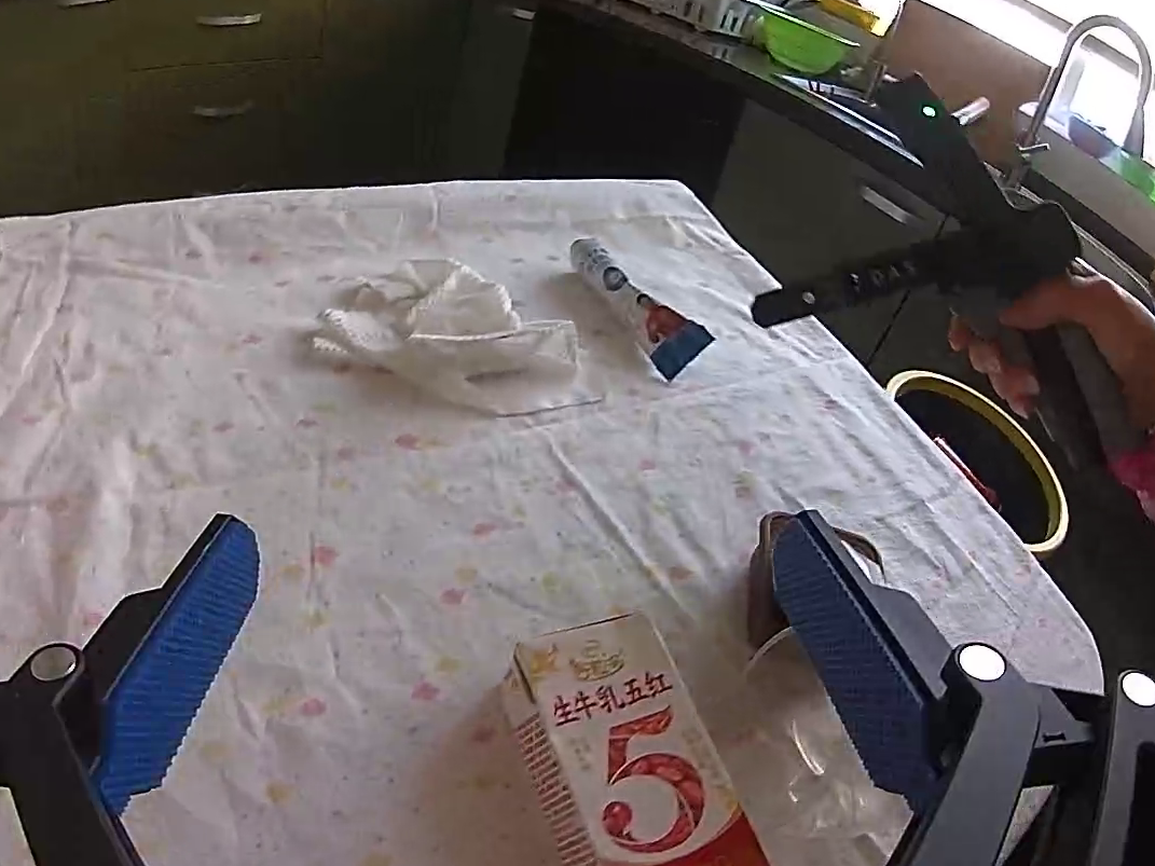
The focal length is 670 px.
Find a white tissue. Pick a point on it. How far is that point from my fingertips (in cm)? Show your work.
Where the fingertips would meet: at (506, 519), depth ≈ 13.1 cm
White tissue: at (432, 322), depth ≈ 36.6 cm
Forward = object depth - fingertip depth = 36.6 - 13.1 = 23.5 cm
Right of the fingertips ≈ -4.1 cm
Down from the fingertips ≈ -4.7 cm
Straight-line distance = √(forward² + right² + down²) = √(23.5² + (-4.1)² + (-4.7)²) = 24.3 cm
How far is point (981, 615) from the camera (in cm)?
28.2
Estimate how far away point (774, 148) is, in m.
0.994
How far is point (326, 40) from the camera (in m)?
1.412
